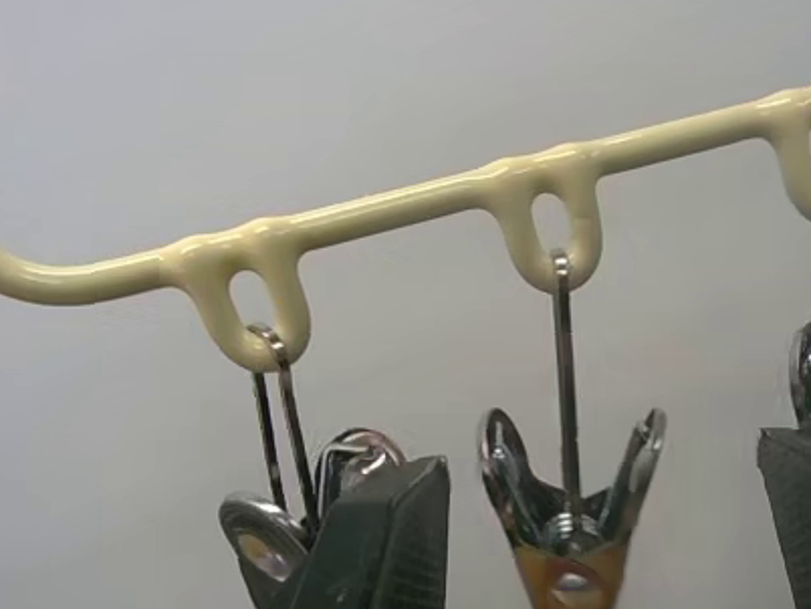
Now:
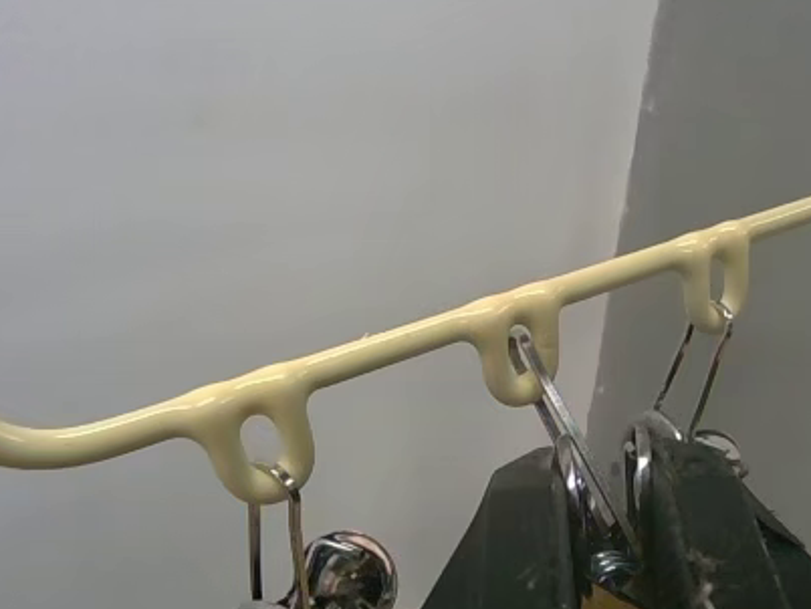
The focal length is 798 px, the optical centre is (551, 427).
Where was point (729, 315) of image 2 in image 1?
moved
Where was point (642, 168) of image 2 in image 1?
out of view
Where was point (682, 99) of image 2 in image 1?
out of view
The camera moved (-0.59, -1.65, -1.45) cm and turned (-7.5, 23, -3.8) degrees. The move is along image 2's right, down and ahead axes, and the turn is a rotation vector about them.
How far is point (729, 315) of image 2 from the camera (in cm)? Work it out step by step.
Match in image 1: it moved, so can't triangulate
Depth ≈ 14.5 cm
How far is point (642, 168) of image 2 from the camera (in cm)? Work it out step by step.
Match in image 1: out of view, so can't triangulate
Depth ≈ 80.5 cm
